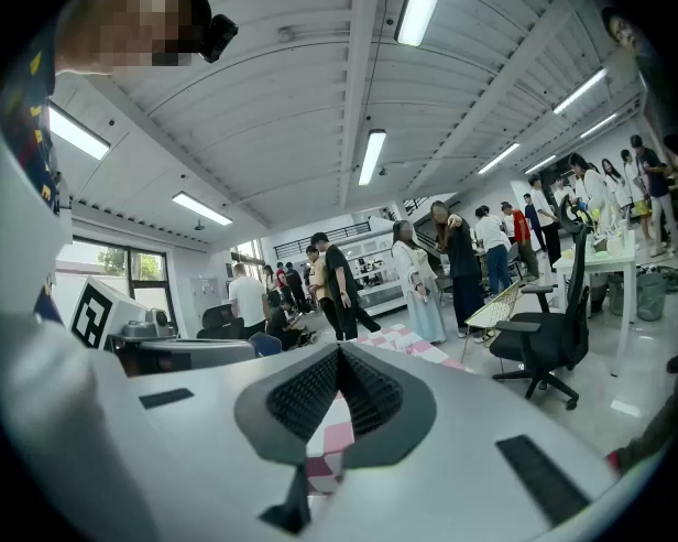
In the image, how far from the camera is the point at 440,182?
12.469 ft

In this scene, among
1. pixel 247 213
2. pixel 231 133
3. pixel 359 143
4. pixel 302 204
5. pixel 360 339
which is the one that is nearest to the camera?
pixel 360 339

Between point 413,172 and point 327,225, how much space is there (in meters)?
2.798

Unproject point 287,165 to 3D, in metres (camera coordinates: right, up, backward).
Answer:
(-0.767, 1.557, -2.159)

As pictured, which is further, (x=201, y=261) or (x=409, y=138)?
(x=201, y=261)

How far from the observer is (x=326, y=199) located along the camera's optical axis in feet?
11.848

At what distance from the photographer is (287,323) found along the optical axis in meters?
3.016

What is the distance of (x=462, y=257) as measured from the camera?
4.582 ft

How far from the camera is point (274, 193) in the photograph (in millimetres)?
2763

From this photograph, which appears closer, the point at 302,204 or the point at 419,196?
the point at 302,204

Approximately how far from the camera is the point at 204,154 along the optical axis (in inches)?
54.69

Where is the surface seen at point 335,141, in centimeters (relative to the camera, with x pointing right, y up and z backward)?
(-5.7, 176.6, -191.6)

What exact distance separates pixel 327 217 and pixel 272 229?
139.8 centimetres

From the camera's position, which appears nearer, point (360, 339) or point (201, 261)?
point (360, 339)

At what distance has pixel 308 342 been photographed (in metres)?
2.961

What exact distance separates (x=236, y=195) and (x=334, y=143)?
1.820 meters

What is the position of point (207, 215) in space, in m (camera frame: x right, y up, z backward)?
(-1.970, 0.812, -2.037)

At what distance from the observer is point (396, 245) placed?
177.1cm

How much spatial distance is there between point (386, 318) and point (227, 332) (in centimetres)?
281.1

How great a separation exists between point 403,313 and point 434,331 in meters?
1.562

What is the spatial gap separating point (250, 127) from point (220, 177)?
0.957m

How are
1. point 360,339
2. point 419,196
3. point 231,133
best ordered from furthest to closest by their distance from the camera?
point 419,196, point 231,133, point 360,339

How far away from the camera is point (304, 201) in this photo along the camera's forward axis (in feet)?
11.040
